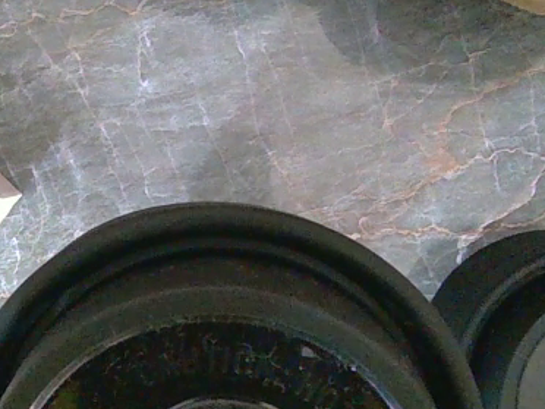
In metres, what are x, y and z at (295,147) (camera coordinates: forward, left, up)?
(0.198, -0.007, 0.019)

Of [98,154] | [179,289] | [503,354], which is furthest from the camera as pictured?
[98,154]

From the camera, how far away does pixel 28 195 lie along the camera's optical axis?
192 millimetres

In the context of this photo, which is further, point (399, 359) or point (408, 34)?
point (408, 34)

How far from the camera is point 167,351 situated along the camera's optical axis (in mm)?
80

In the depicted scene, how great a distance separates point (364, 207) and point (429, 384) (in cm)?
10.6

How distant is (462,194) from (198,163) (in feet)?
0.299

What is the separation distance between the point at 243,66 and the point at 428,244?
8.8cm

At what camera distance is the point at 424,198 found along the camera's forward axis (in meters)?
0.203

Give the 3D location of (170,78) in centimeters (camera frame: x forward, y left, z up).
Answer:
(19.4, 3.5, 4.3)

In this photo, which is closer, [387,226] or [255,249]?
[255,249]

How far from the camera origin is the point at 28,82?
190 mm

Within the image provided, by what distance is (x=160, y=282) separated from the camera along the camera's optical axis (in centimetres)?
8.3

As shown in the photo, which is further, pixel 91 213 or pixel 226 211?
pixel 91 213

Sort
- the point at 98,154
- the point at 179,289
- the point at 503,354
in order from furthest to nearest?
the point at 98,154
the point at 503,354
the point at 179,289

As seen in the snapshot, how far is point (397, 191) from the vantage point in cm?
20.2

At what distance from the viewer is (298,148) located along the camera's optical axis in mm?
198

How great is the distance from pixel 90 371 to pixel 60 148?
0.130 metres

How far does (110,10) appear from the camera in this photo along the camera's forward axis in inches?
7.51

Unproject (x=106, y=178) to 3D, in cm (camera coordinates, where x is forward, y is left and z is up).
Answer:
(19.4, 5.7, 0.9)

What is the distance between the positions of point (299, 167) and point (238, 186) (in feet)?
0.072

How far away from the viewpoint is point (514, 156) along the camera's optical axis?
0.671ft

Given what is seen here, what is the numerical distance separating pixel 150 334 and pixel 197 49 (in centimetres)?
13.5
